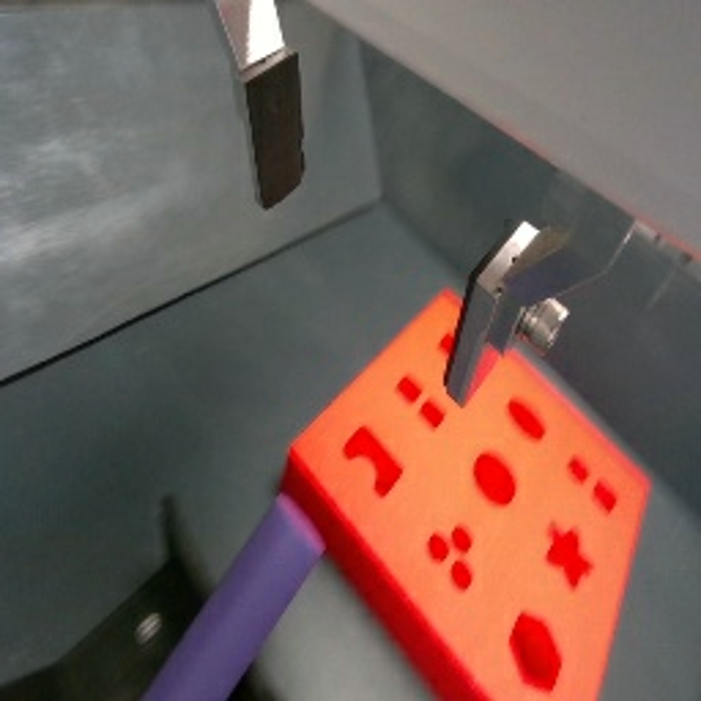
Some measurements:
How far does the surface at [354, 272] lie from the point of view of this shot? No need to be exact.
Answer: In camera coordinates, the surface at [354, 272] has a depth of 20 inches.
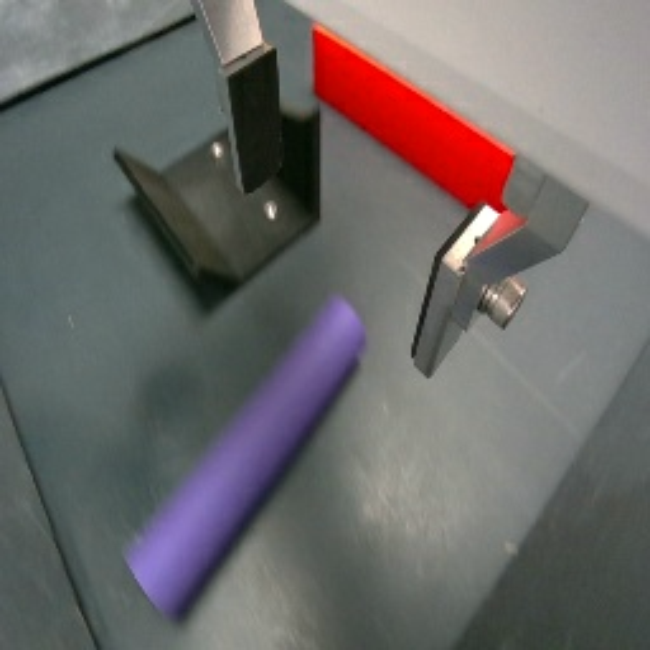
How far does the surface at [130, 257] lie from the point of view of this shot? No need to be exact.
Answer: In camera coordinates, the surface at [130, 257] has a depth of 12 inches.
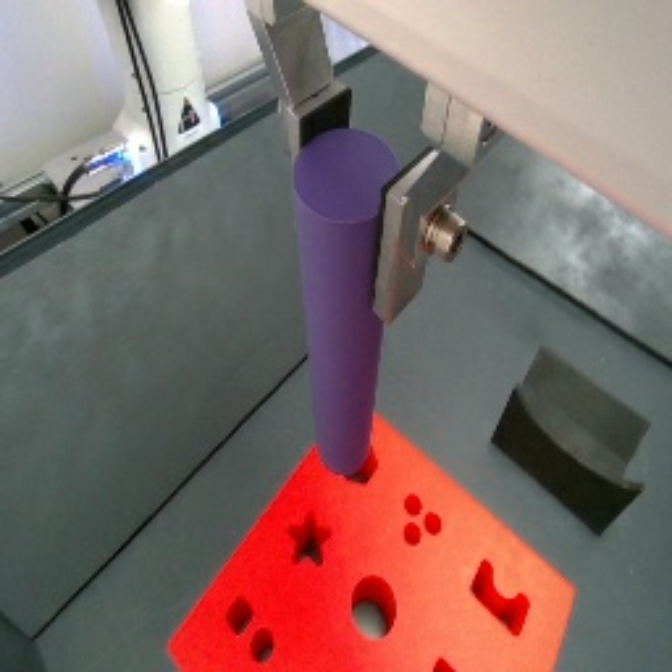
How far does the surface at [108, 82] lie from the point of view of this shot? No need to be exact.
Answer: In camera coordinates, the surface at [108, 82] has a depth of 28 inches.
